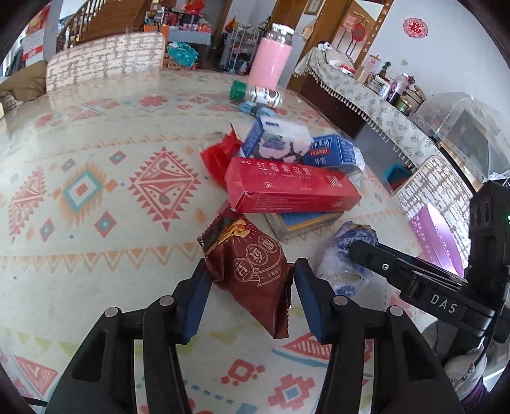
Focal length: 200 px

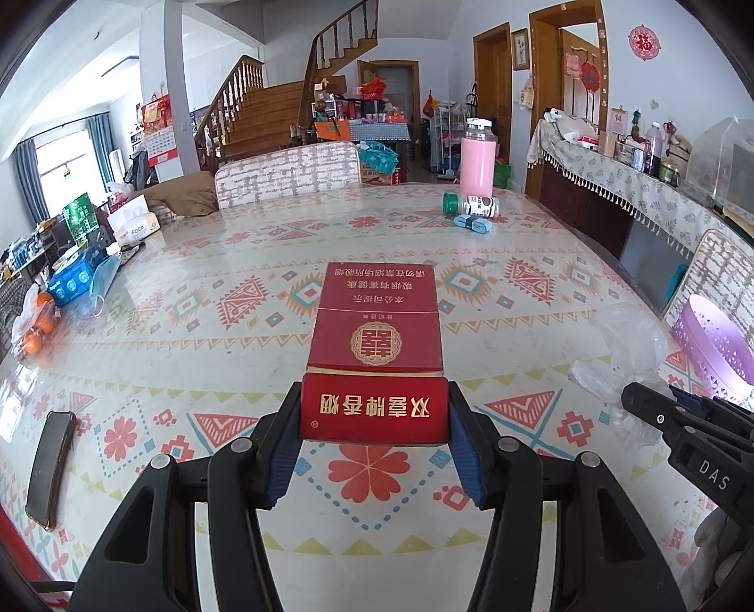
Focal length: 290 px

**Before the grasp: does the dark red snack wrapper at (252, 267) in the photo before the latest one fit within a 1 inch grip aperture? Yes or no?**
no

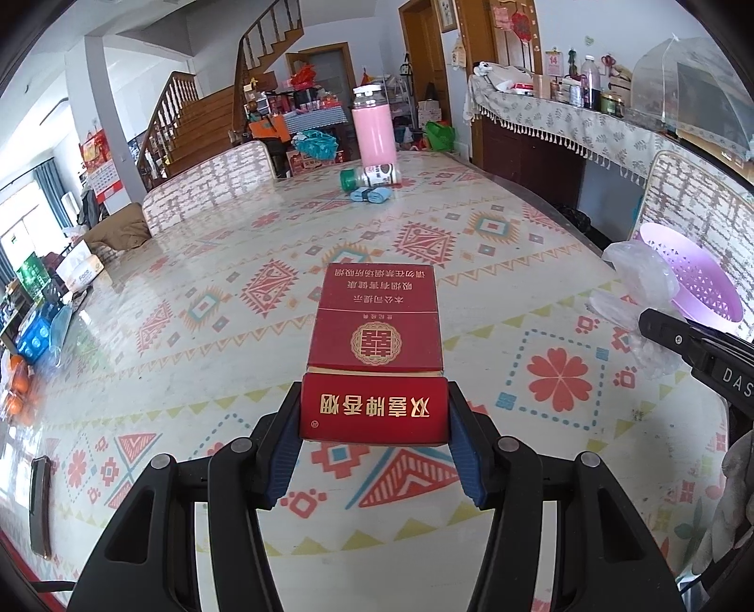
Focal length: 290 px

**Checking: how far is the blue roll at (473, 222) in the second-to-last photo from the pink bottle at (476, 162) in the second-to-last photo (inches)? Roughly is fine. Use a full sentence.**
distance from the blue roll at (473, 222) in the second-to-last photo to the pink bottle at (476, 162) in the second-to-last photo is roughly 6 inches

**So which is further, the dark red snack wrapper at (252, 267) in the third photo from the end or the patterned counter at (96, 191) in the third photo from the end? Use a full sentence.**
Looking at the dark red snack wrapper at (252, 267) in the third photo from the end and the patterned counter at (96, 191) in the third photo from the end, the one further back is the patterned counter.

